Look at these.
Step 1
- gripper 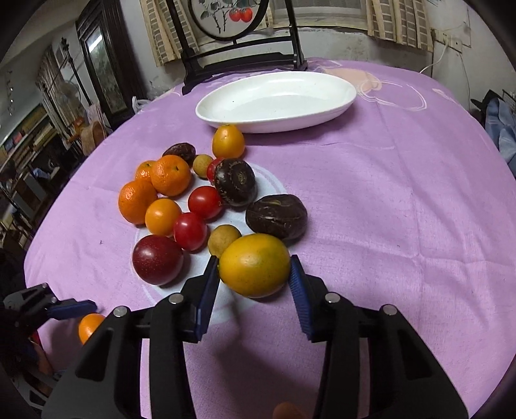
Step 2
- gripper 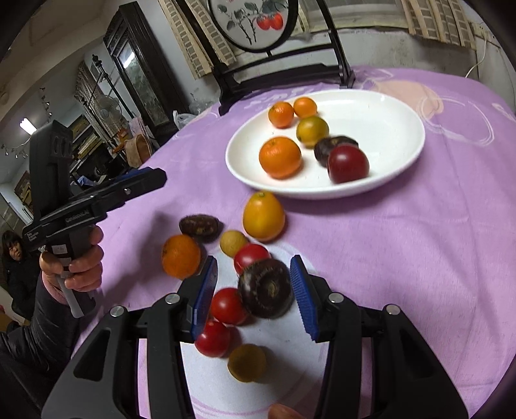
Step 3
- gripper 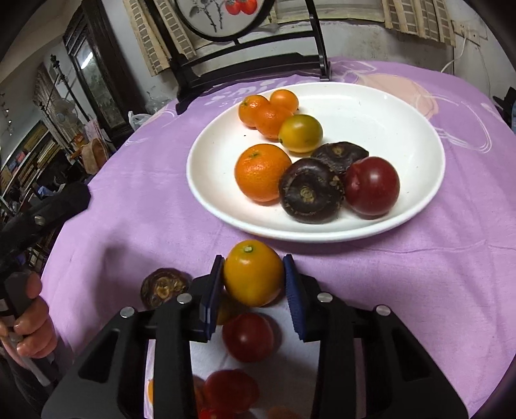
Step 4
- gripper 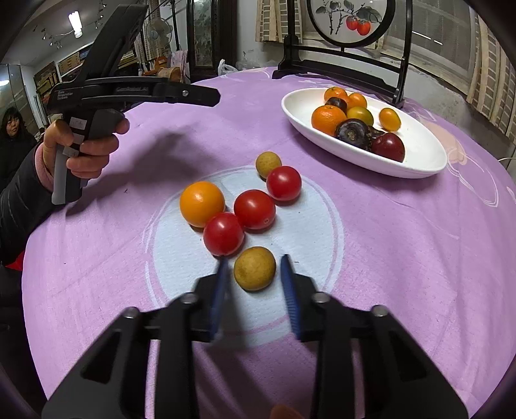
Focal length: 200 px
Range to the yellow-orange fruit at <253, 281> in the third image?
10.1 cm

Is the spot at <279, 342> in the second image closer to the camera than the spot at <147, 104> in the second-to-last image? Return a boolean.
True

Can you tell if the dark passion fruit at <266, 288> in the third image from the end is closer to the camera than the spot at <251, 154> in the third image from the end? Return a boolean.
True

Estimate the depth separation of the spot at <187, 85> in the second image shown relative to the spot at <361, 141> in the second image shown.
111.6 cm

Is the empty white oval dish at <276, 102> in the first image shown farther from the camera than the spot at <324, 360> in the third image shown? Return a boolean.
True

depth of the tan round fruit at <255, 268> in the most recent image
10.8 cm

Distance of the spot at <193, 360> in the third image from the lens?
10.4 cm

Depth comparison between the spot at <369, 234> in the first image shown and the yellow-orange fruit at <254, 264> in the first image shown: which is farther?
The spot at <369, 234> in the first image shown

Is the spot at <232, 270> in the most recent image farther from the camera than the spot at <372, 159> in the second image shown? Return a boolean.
False

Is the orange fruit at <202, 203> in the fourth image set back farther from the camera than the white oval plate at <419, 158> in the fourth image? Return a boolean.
False

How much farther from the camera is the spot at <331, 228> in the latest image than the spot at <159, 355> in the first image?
10.1 cm

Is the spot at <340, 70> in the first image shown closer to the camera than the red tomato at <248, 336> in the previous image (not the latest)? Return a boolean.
False

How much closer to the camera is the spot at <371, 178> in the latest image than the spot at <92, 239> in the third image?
3.7 cm

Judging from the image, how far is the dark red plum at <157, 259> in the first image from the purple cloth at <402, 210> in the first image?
19.3 cm

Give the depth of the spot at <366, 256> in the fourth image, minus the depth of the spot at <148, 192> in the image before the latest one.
-10.7 cm

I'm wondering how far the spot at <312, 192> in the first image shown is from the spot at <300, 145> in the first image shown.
7.4 cm

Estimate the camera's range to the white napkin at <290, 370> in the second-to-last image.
8.8 cm

